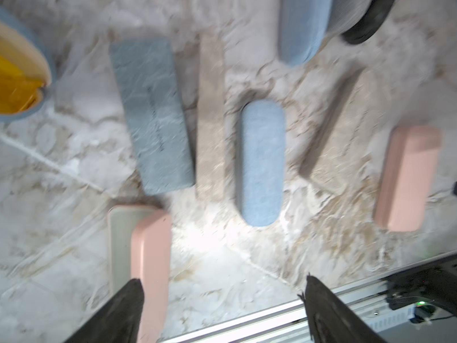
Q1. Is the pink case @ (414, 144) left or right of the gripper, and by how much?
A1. 31.1 cm right

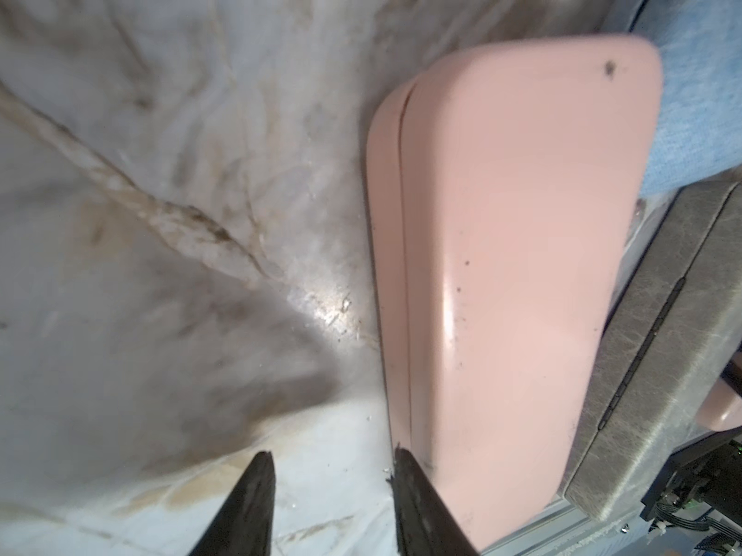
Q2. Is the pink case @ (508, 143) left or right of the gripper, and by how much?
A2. 3.6 cm right

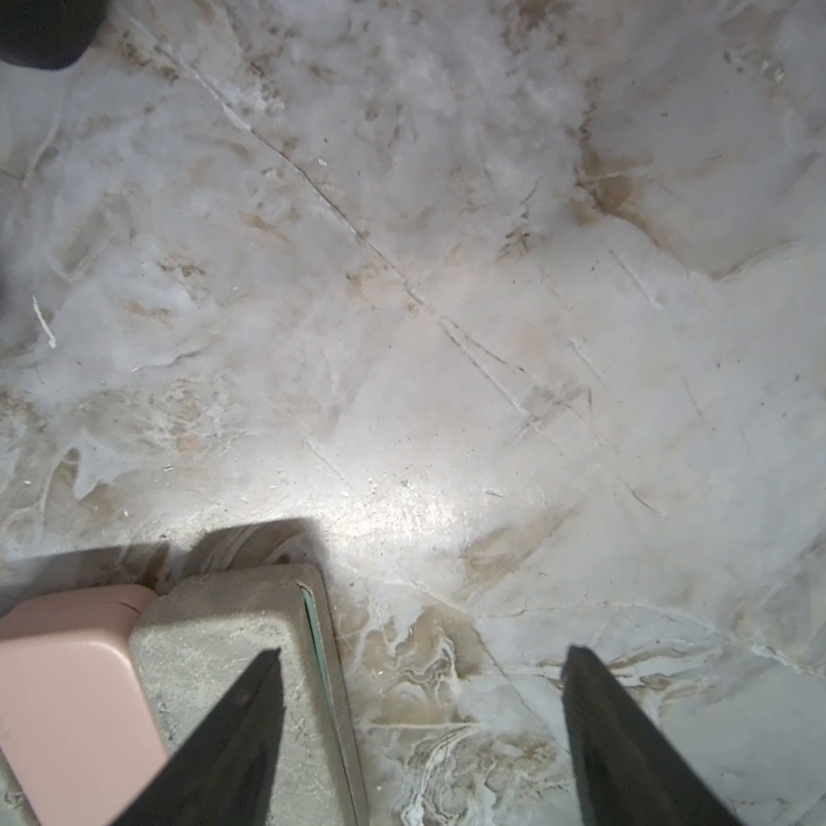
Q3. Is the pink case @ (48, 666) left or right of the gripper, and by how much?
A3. 15.0 cm left

